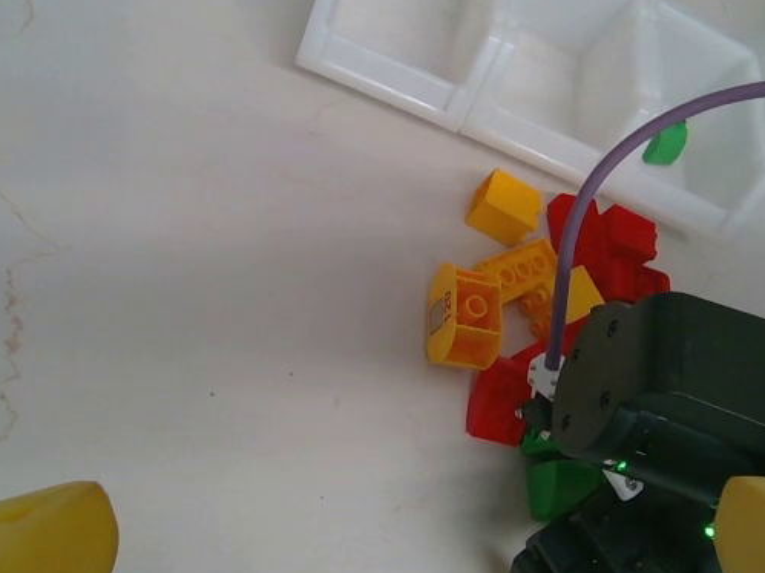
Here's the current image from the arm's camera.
i need the depth for the tray seen at 318,39
Reply in plain English. -> The range from the camera to the tray seen at 318,39 is 38.7cm.
In the direction the fingers point, how far is the green brick seen at 555,487 ahead of the jaws? Reply in plain English. -> The approach-axis offset between the TCP and the green brick seen at 555,487 is 18.8cm.
What's the sideways correction so the jaws line up with the tray seen at 318,39? Reply in plain English. -> The sideways correction needed to align the end effector with the tray seen at 318,39 is 5.9cm to the left.
How far do you have to raise or lower the gripper, in its own frame, to point straight at the tray seen at 318,39? Reply in plain English. -> The up/down offset of the tray seen at 318,39 from the tool axis, in the end effector's frame, is 4.9cm up.
In the left-right direction, how far is the green brick seen at 555,487 from the fingers? Reply in plain English. -> To line the gripper up with the green brick seen at 555,487, it needs to move 8.3cm to the right.
